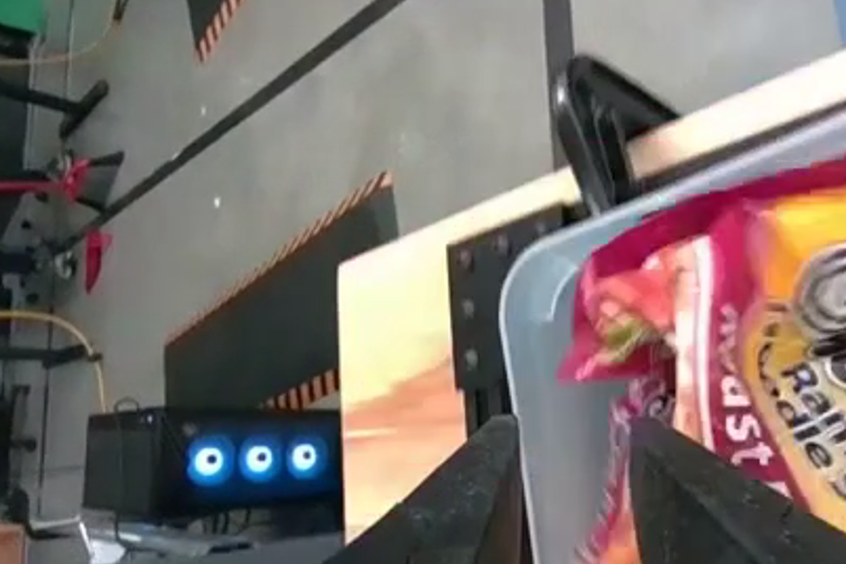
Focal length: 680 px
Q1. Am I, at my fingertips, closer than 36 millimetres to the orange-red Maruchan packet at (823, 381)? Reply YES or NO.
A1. NO

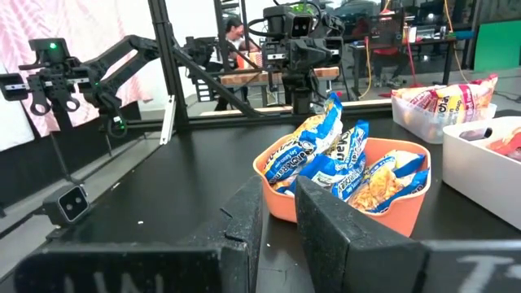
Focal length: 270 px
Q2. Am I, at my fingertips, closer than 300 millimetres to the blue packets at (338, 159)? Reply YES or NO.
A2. YES

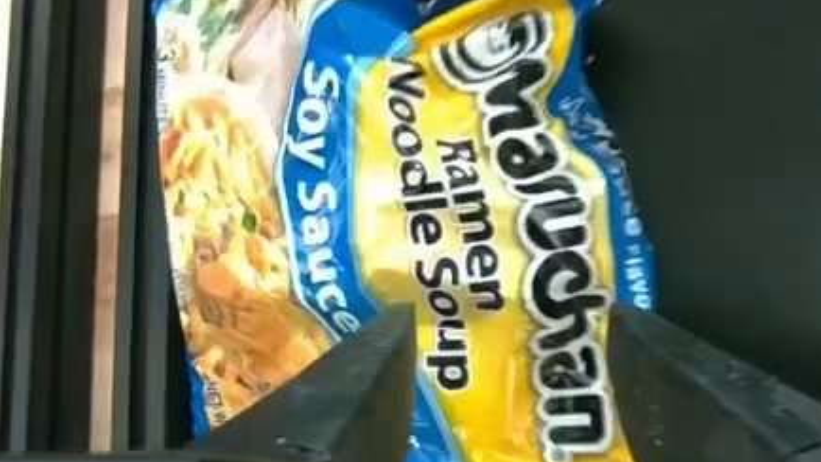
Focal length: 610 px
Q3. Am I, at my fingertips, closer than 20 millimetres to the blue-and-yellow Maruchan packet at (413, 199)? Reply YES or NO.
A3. NO

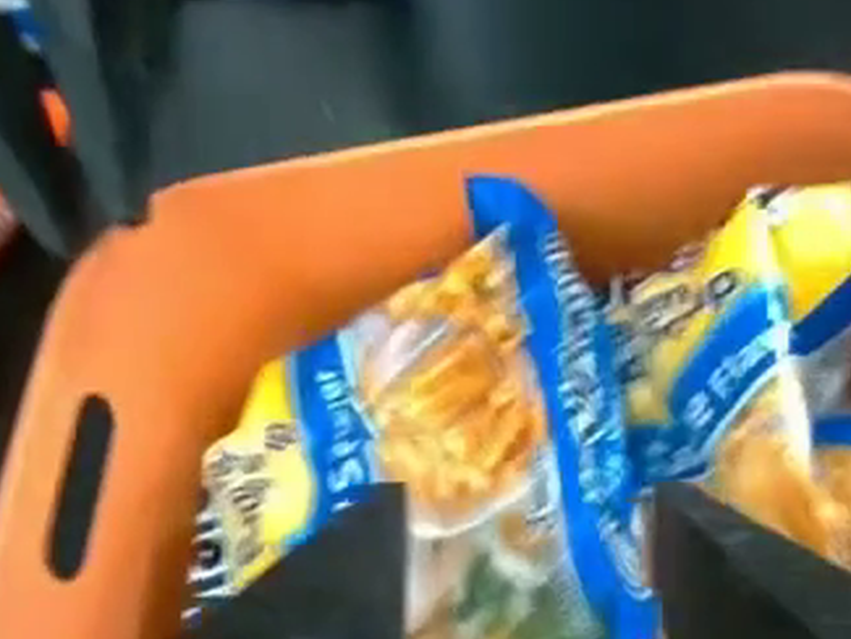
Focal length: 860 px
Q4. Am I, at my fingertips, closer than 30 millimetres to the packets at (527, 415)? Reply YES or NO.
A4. NO

